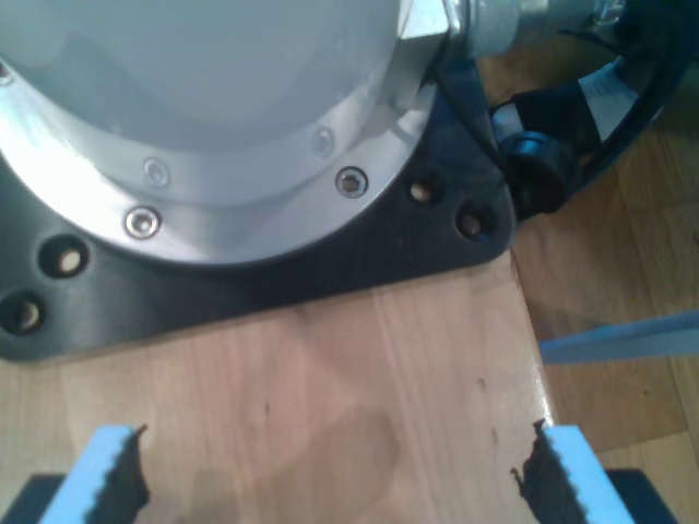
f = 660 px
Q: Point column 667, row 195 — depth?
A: Roughly 1009 mm.
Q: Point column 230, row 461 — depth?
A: Roughly 174 mm.
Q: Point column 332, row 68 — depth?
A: Roughly 89 mm.
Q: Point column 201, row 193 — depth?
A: Roughly 126 mm.
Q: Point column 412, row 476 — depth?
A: Roughly 179 mm.
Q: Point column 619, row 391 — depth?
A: Roughly 922 mm.
